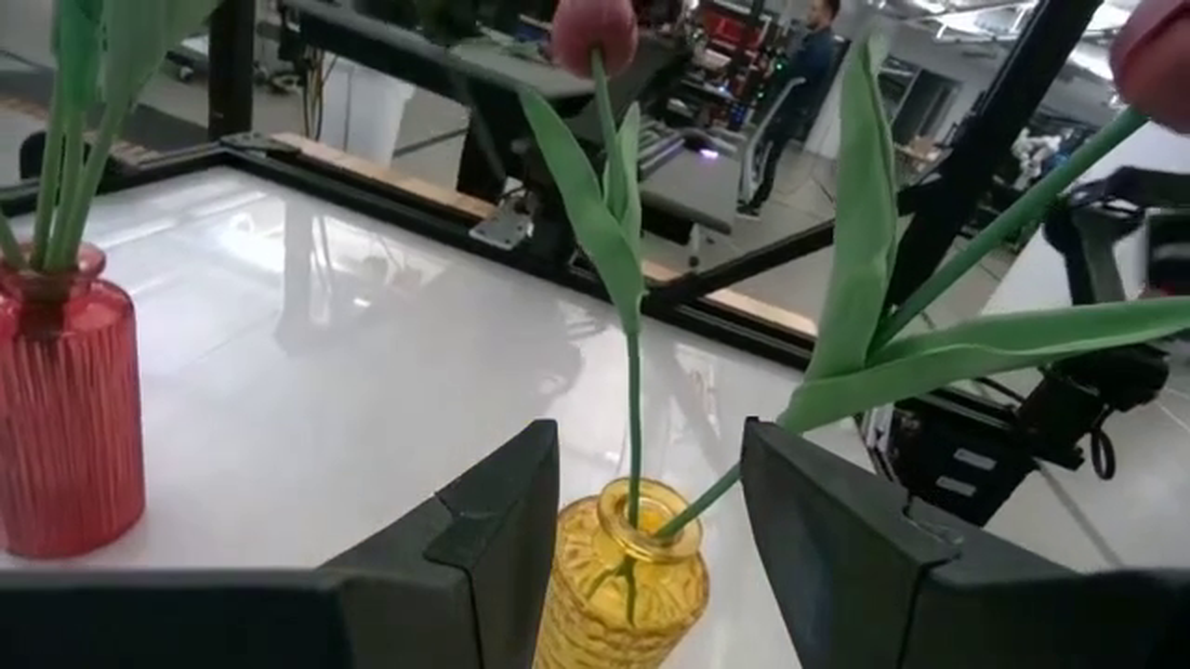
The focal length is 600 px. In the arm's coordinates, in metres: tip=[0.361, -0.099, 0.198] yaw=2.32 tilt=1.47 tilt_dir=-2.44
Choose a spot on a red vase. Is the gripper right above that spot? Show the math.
Red vase: at (67, 419)
Going straight down, the gripper lands: below the image
Offset right in the image ≈ -0.184 m
Offset up in the image ≈ 0.108 m
Image right, in the arm's axes = (cos(yaw), sin(yaw)) = (cos(2.32), sin(2.32)) = (-0.681, 0.732)
Image up, in the arm's axes = (-sin(yaw), cos(yaw)) = (-0.732, -0.681)
Move = offset right · image right + offset up · image up = -0.184 · (-0.681, 0.732) + 0.108 · (-0.732, -0.681) = (0.046, -0.208) m
New position = tip + move = (0.361, -0.099) + (0.046, -0.208) = (0.407, -0.307) m
Distance to move = √(0.046² + (-0.208)²) = 0.213 m
Lined up (within 0.02 m)? 0.213 ≥ 0.02, so no
